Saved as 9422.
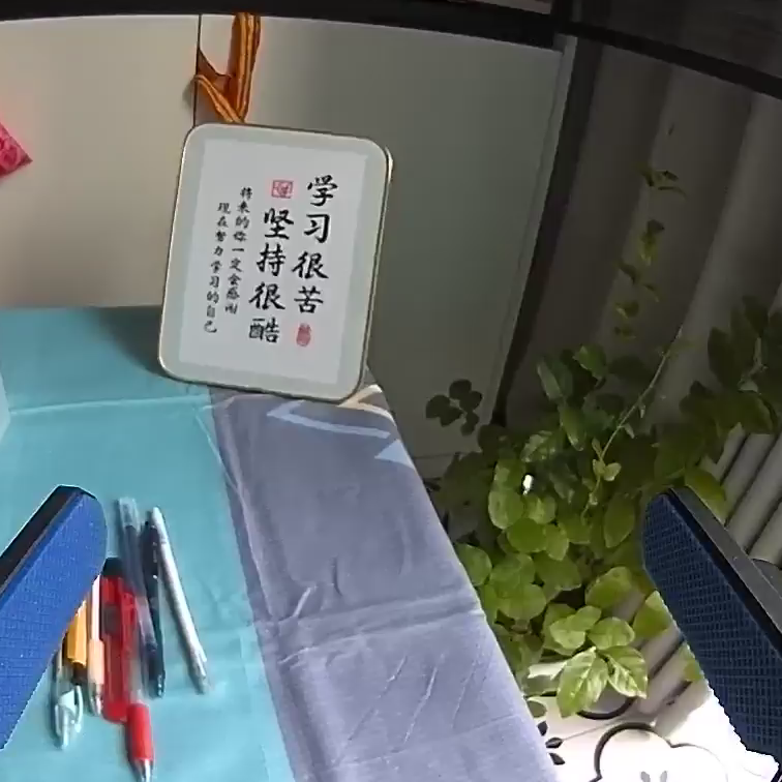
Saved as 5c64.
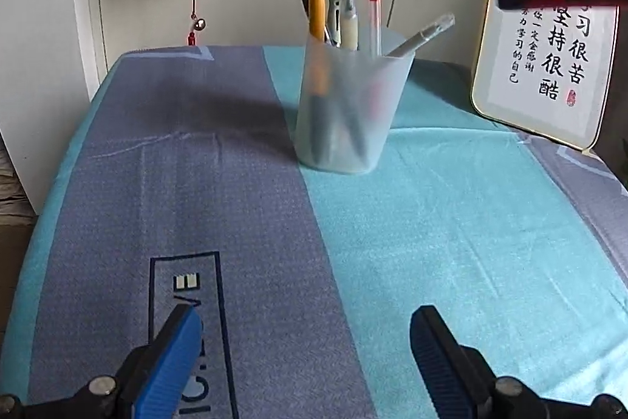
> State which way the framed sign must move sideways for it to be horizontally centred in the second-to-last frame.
Right
